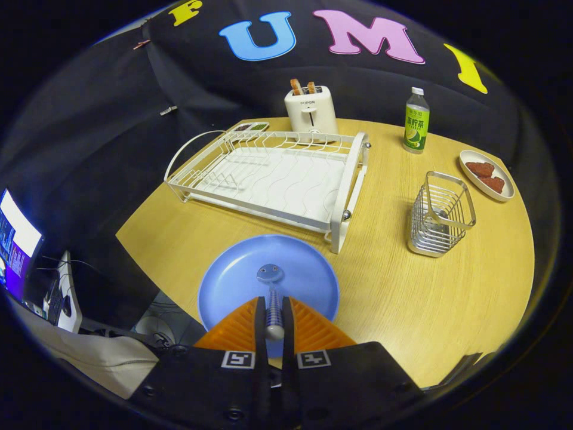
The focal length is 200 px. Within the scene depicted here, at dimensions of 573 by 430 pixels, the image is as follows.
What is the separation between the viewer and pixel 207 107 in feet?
2.614

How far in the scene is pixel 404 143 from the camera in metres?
0.405

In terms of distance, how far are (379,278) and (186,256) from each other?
325 millimetres

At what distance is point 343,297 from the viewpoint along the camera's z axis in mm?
218

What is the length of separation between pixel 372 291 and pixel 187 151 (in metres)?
1.072

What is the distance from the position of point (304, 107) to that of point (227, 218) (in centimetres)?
34.1

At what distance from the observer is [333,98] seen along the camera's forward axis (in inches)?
23.43

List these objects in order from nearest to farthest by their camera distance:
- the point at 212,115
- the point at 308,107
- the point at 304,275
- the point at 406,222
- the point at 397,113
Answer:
the point at 304,275
the point at 406,222
the point at 308,107
the point at 397,113
the point at 212,115

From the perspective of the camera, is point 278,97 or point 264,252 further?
point 278,97

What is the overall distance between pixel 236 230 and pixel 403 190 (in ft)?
1.066

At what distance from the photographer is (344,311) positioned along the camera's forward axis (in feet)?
0.671

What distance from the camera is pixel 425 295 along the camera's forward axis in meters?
0.184

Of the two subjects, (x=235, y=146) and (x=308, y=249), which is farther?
(x=235, y=146)

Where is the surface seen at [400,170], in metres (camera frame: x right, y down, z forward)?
(0.249, -0.113, 0.364)

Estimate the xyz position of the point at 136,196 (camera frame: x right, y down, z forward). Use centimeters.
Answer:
(-73.2, -11.6, 75.0)

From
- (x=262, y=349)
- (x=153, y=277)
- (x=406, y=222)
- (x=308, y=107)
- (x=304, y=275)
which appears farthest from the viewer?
(x=308, y=107)

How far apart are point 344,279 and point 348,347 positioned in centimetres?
18.2

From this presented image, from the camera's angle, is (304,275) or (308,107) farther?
(308,107)

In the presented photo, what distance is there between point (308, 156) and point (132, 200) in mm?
856

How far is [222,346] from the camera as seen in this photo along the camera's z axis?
0.228ft

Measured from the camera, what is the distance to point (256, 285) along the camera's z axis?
252 mm

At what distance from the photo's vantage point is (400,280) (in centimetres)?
21.2

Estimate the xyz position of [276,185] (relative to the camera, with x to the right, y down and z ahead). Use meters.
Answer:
(-0.020, -0.069, 0.393)
